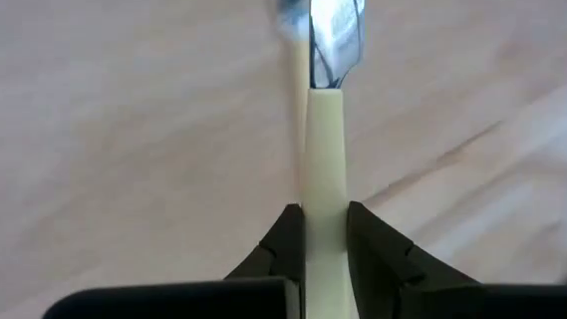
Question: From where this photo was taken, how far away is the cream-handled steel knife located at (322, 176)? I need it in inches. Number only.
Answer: 4

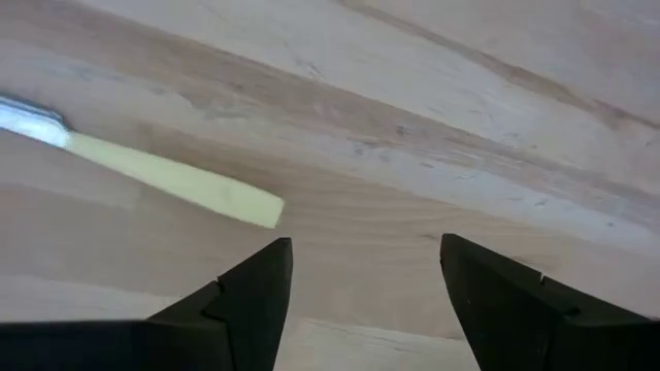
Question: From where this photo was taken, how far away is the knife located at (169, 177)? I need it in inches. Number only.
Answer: 7

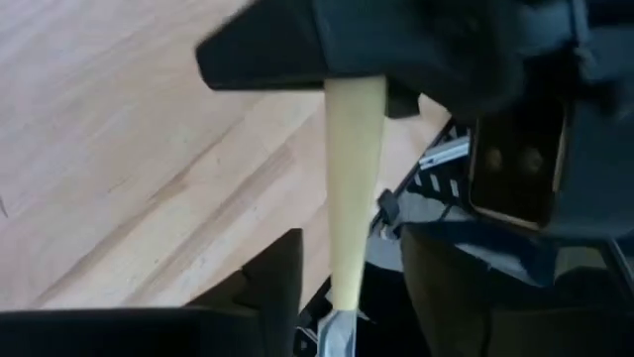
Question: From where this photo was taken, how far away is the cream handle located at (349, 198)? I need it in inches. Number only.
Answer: 4

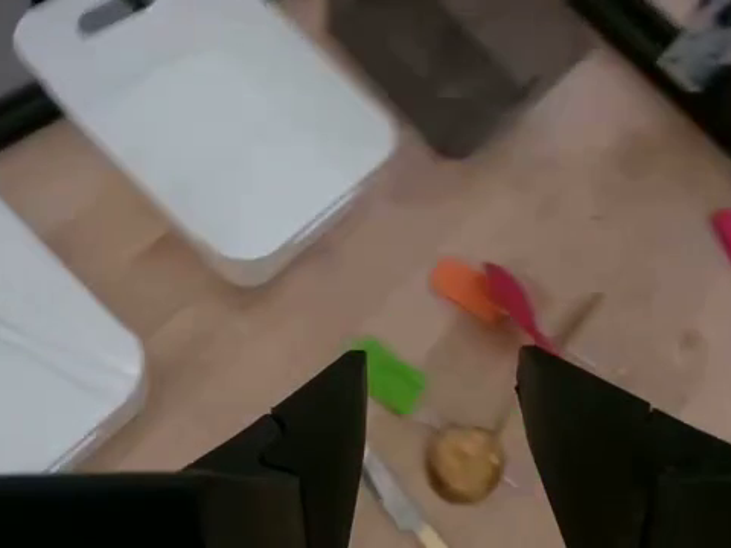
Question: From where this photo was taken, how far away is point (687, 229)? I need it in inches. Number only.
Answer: 17

